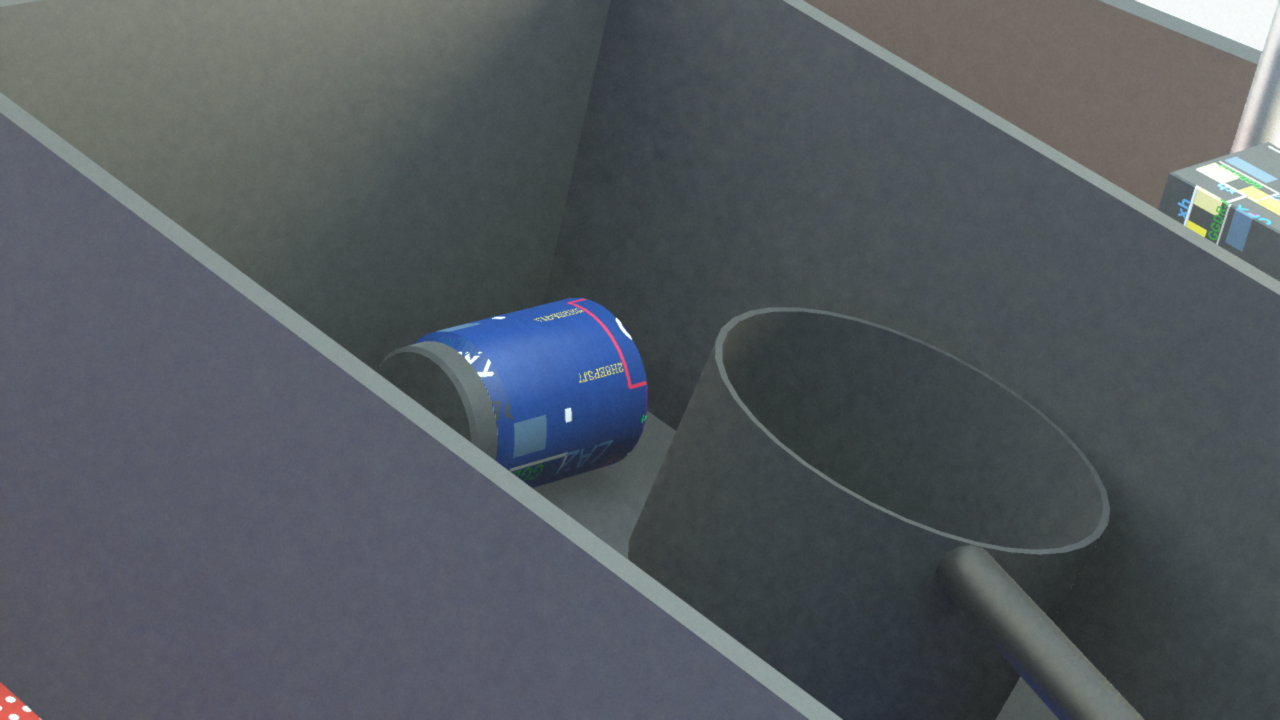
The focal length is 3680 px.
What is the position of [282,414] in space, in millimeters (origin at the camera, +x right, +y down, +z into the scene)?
(-121, 18, 1245)

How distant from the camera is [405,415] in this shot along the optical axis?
1199mm

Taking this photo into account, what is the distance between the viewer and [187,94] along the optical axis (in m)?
1.50

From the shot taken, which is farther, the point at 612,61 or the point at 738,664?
the point at 612,61

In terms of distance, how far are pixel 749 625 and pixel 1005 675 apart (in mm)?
108

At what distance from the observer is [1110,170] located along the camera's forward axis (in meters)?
2.00

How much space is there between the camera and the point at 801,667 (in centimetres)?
140.3

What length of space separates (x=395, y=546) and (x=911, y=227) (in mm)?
408

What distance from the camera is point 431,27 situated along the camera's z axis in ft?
5.20

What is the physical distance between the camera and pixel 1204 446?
1.46 meters

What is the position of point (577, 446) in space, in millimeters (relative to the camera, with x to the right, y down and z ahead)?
(-27, 37, 1577)

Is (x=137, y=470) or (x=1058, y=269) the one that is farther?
(x=1058, y=269)

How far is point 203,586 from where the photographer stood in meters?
1.30

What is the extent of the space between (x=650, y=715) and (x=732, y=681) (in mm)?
41

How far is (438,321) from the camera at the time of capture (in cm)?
168.4

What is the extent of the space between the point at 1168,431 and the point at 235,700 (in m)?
0.41

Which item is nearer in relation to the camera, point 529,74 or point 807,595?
point 807,595
